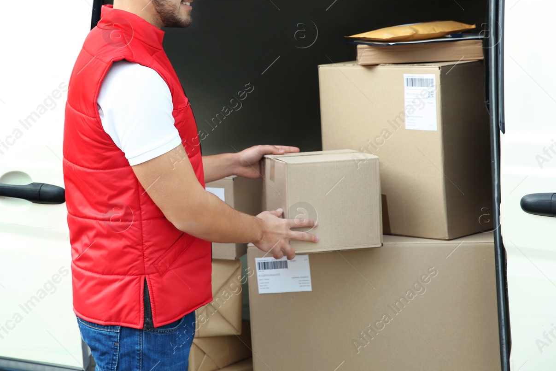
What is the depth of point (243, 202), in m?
2.010
